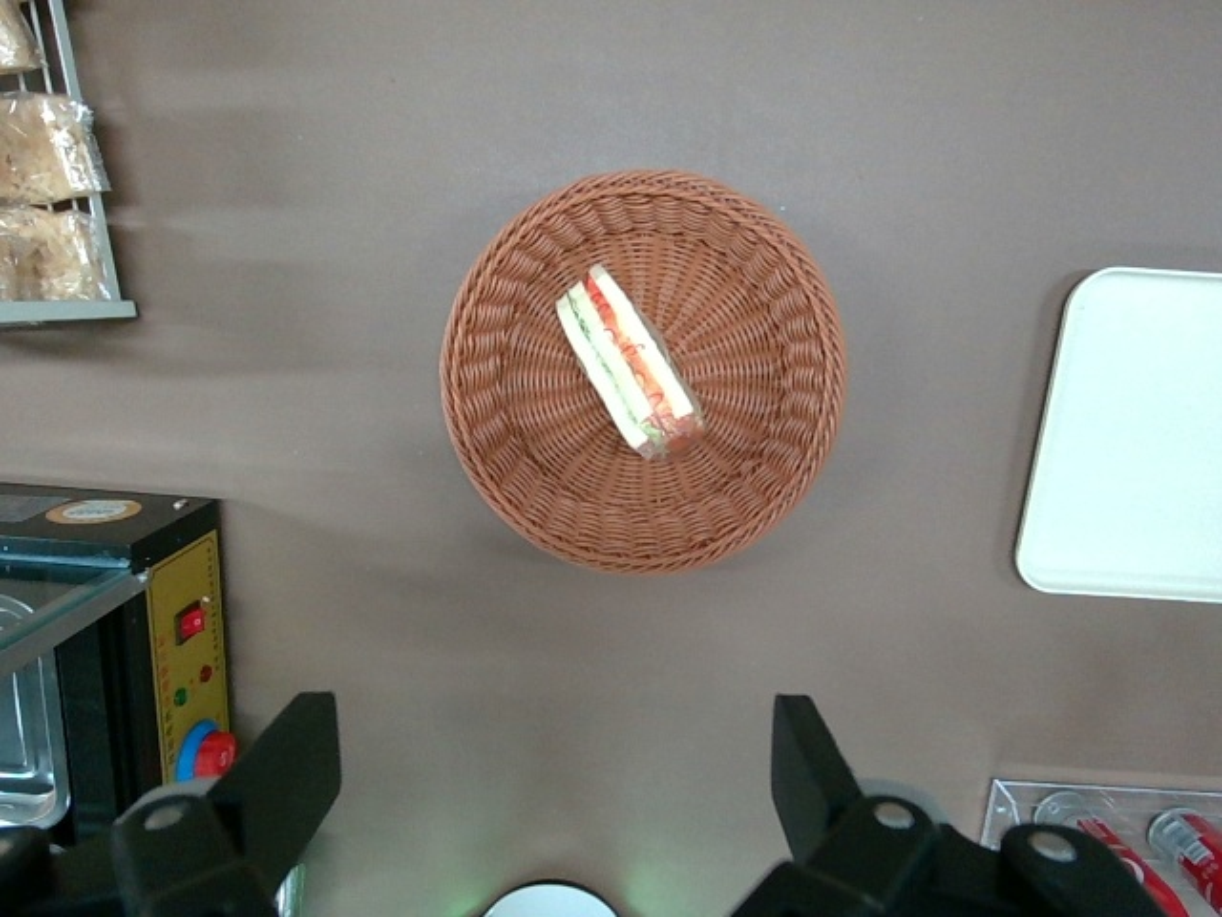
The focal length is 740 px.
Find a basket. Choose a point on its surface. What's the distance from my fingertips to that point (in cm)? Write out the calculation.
Where the fingertips would meet: pixel (561, 705), depth ≈ 16.3 cm
Basket: pixel (728, 285), depth ≈ 55.8 cm
Forward = object depth − fingertip depth = 55.8 − 16.3 = 39.5 cm
Right of the fingertips ≈ 9.7 cm
Down from the fingertips ≈ -19.0 cm
Total distance = √(forward² + right² + down²) = √(39.5² + 9.7² + (-19.0)²) = 44.9 cm
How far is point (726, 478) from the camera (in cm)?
59.3
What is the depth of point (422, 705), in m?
0.666
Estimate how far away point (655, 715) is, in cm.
66.4
